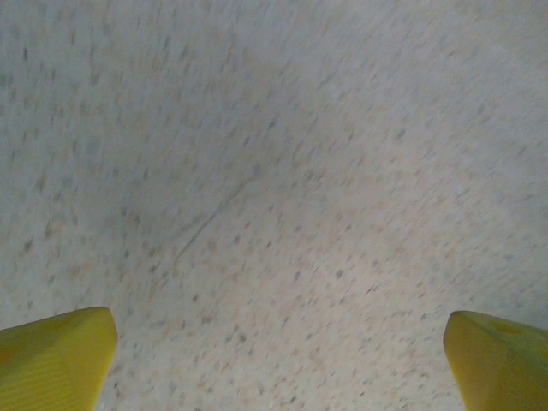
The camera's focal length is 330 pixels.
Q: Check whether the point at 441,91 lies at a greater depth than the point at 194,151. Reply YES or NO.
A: YES
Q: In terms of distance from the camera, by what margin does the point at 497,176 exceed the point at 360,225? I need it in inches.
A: Approximately 2.0 in.
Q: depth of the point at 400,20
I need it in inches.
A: 9.2 in.
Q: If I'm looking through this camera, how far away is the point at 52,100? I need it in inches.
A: 6.0 in or so.
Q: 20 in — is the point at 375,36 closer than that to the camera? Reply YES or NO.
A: YES
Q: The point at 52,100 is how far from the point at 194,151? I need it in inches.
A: Roughly 2.6 in.
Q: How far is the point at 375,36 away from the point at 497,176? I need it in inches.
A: Around 5.7 in.
